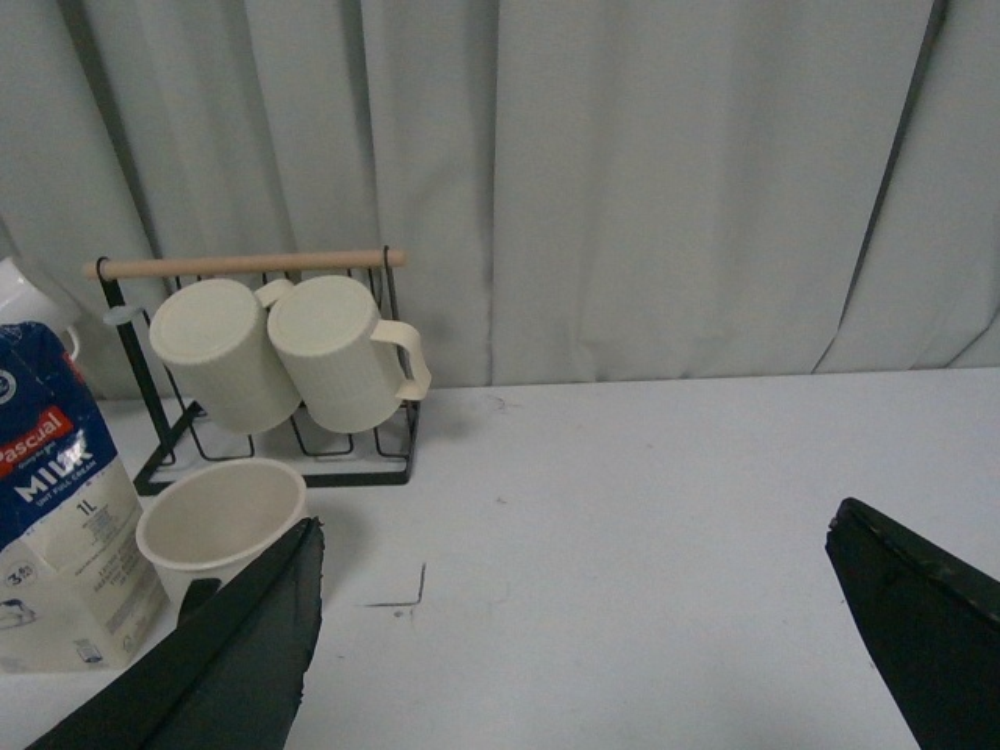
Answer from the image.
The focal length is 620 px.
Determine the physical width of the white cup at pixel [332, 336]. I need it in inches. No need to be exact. Roughly 3 in.
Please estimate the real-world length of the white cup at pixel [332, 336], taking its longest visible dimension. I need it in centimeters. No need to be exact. It's 12 cm long.
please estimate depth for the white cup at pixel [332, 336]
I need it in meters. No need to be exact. The camera is 0.41 m from the white cup at pixel [332, 336].
